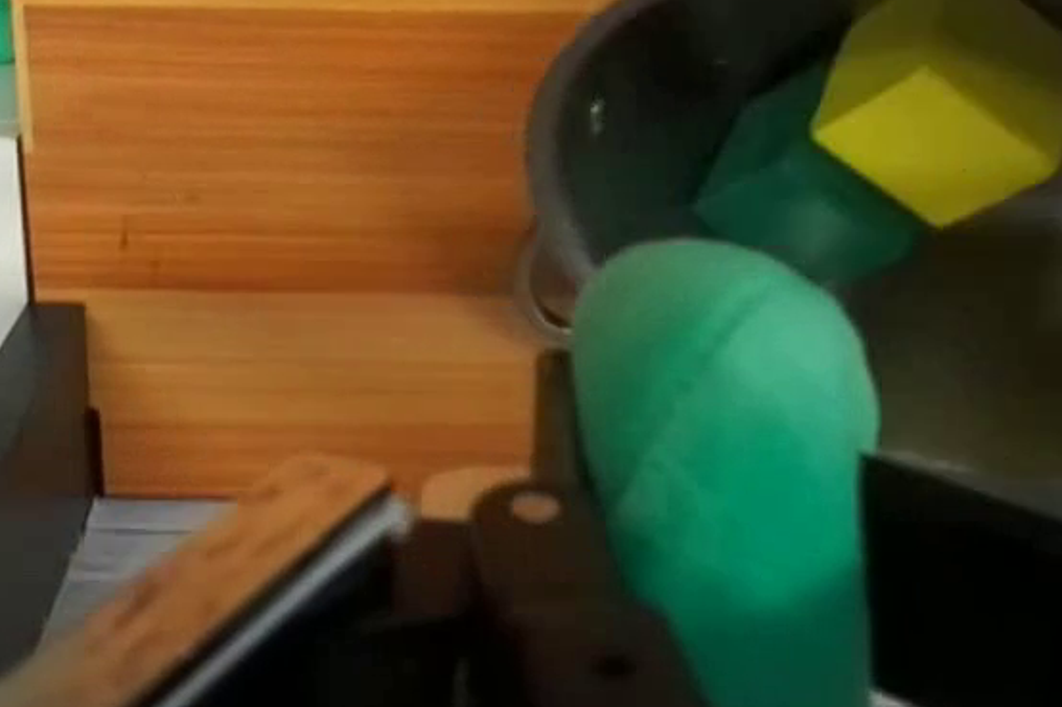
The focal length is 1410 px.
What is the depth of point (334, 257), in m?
0.301
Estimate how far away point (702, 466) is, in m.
0.134
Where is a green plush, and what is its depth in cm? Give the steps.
Pixel: (721, 374)
Edges: (599, 499), (857, 499)
Span in the image = 857 - 599 = 258 px
Physical span ≈ 2.6 cm
Depth = focal length · physical span / span in the image = 1410 · 2.6 / 258 = 14.2 cm
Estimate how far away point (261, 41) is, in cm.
28.4
